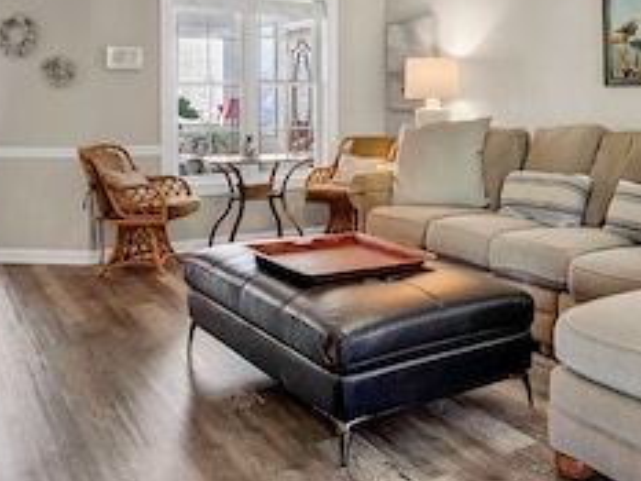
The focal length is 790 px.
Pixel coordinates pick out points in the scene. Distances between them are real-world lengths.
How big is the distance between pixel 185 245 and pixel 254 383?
3.00 metres

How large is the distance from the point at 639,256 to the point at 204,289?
1.79 m

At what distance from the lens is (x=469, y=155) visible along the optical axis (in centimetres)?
474

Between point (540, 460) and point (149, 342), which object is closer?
point (540, 460)

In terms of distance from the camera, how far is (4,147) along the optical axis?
623 centimetres

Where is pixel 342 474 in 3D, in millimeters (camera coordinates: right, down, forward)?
(97, 707, 2680)

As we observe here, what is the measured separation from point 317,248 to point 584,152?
1.67m

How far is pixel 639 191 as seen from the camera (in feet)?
11.5

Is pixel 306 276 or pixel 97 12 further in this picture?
pixel 97 12

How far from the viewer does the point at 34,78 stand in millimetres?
6119

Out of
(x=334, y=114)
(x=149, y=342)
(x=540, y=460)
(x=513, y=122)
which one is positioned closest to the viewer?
(x=540, y=460)

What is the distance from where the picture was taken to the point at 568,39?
4655 millimetres

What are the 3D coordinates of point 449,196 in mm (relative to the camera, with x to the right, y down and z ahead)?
(762, -257, 4678)

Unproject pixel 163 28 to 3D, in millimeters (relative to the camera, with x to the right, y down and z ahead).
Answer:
(-1104, -1571, 6114)

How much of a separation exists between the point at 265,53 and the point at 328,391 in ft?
14.5

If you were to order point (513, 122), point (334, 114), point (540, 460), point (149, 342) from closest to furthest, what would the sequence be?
point (540, 460) < point (149, 342) < point (513, 122) < point (334, 114)

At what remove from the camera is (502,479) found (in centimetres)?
252

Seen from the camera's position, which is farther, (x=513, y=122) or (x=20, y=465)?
(x=513, y=122)

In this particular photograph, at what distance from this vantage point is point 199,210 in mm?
6274

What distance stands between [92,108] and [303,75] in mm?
1590

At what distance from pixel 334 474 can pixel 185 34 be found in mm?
4433

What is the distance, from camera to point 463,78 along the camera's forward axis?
5.68 m

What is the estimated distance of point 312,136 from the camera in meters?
6.80
